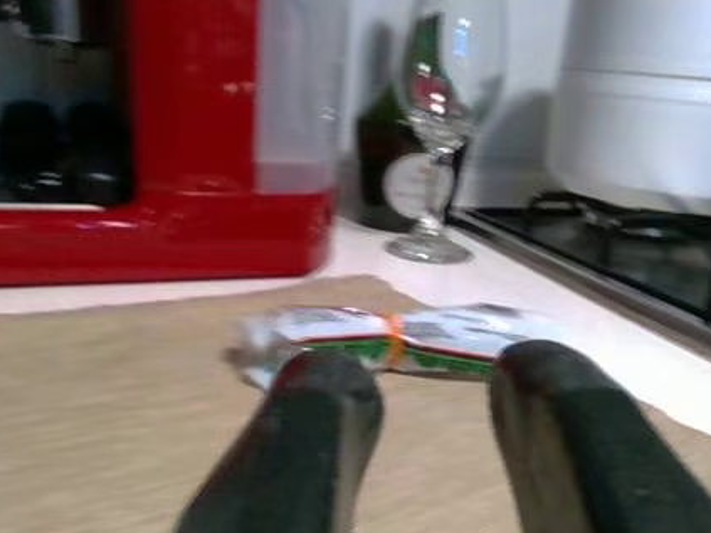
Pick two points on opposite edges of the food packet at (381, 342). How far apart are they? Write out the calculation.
True span ≈ 14.0 cm
Edges: (237, 350), (558, 333)
Apparent span = √((558 − 237)² + (350 − 333)²) = 321 px
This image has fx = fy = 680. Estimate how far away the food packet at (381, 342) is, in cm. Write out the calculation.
Depth = focal length × true span ÷ apparent span = 680 × 14.0 ÷ 321 = 29.7 cm
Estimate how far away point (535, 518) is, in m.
0.083
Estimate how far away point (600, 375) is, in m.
0.086
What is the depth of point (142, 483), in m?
0.205
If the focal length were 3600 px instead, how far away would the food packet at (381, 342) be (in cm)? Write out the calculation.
Depth = focal length × true span ÷ apparent span = 3600 × 14.0 ÷ 321 = 157.0 cm
